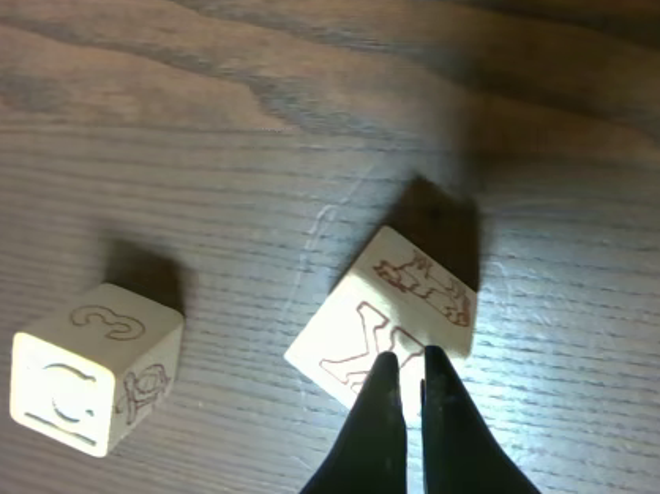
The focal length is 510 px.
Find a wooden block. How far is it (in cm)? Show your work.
Position in the image: (97, 354)
Opposite edges: (16, 333), (163, 395)
Size in the image = sqrt((163 - 16)**2 + (395 - 333)**2) = 160 px
Actual size ~ 4.3 cm
Depth = focal length * actual size / size in the image = 510 * 4.3 / 160 = 13.7 cm
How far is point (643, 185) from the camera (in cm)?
11.5
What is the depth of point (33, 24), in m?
0.138
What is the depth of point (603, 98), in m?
0.112
